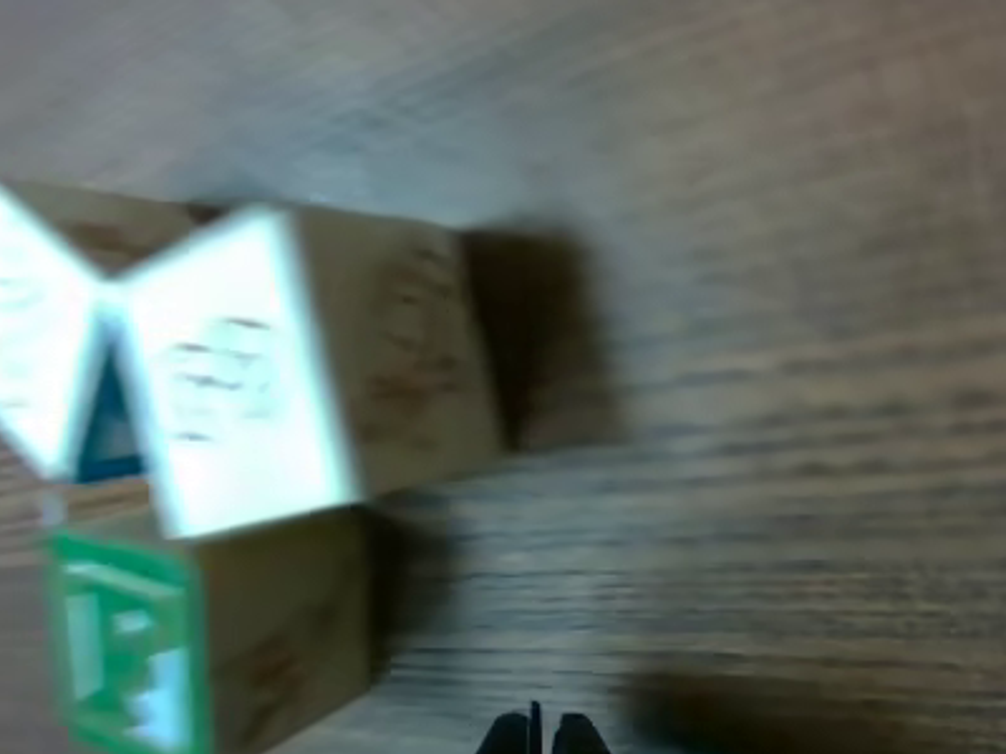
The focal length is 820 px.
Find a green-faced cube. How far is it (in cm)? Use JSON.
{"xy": [213, 644], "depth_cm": 9.7}
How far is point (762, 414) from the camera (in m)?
0.088
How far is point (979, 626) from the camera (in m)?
0.081
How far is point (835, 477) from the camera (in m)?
0.085
